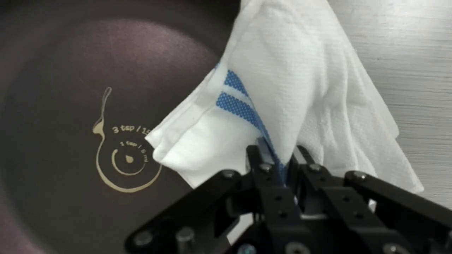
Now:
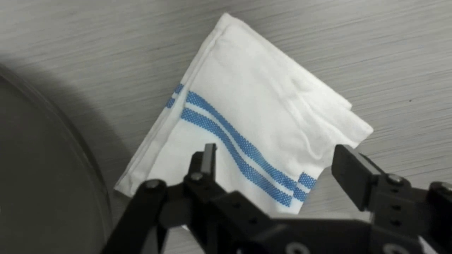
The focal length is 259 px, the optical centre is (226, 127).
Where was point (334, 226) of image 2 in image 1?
on the gripper
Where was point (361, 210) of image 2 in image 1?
on the gripper
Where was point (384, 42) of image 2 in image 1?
out of view
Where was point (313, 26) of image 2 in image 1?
out of view
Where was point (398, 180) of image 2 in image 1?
on the gripper
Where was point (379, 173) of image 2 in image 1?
on the gripper
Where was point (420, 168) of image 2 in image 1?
out of view
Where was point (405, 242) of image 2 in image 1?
on the gripper
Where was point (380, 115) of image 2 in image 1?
out of view
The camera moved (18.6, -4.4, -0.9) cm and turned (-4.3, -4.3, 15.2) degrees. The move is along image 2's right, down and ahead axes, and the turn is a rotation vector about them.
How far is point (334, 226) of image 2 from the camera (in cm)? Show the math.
Same point in image 1: it moves with the camera, so can't triangulate
Depth ≈ 9.3 cm
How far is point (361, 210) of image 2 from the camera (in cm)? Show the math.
Same point in image 1: it moves with the camera, so can't triangulate
Depth ≈ 13.8 cm
